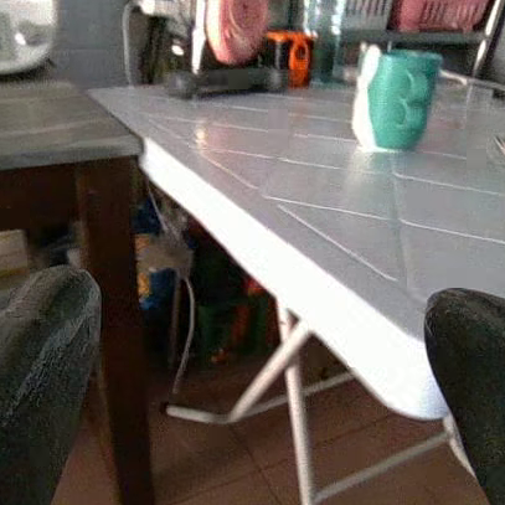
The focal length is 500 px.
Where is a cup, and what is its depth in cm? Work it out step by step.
Pixel: (395, 94)
Opposite edges: (354, 95), (431, 107)
Size in the image = sqrt((431 - 354)**2 + (107 - 95)**2) = 78 px
True size ~ 7.5 cm
Depth = focal length * true size / size in the image = 500 * 7.5 / 78 = 48.1 cm
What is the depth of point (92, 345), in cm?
9.6
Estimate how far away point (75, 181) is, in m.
0.535
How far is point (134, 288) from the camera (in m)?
0.647
